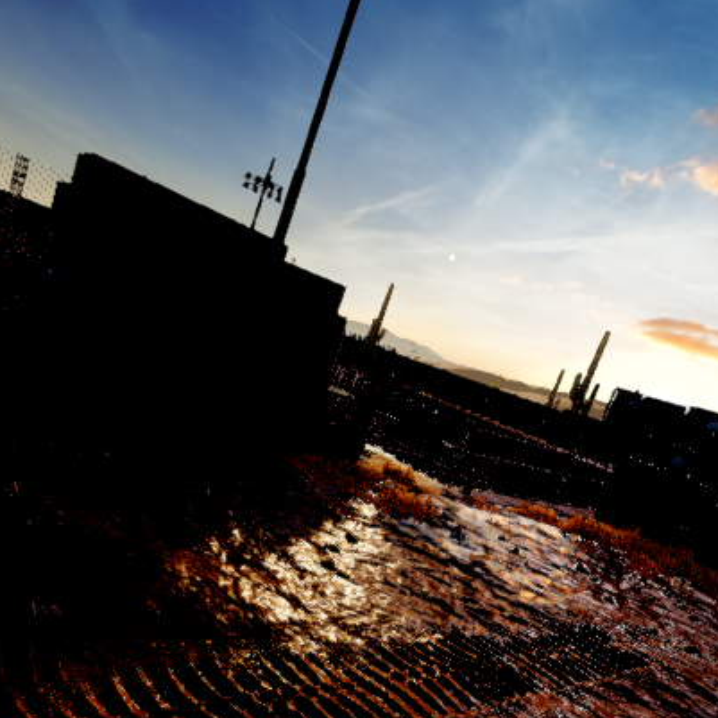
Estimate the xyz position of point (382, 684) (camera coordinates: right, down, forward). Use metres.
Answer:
(0.15, 2.08, 3.41)

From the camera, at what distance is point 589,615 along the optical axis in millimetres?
6357

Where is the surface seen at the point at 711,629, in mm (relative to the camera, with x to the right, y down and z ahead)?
(5055, 3925, 8064)

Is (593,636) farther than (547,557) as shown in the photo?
No

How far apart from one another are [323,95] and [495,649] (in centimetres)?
1466

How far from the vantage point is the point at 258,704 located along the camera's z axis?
2.77 meters

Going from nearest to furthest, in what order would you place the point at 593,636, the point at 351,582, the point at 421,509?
the point at 351,582, the point at 593,636, the point at 421,509

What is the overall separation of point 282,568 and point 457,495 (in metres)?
6.62

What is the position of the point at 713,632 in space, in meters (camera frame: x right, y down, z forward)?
(4.95, 3.87, 7.85)

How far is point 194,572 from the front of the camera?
388cm

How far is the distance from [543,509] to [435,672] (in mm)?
8641

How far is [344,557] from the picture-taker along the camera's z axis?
5.50m

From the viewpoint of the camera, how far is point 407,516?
773 centimetres

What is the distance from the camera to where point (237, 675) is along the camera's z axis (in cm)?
300

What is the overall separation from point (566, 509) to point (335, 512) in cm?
875

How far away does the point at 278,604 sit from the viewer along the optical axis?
3920 mm

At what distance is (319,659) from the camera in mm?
3419

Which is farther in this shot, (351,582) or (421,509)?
(421,509)

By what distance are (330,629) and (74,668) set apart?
70.1 inches

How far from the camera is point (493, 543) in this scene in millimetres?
8215

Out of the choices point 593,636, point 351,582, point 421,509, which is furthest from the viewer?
point 421,509

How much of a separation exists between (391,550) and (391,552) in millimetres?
67
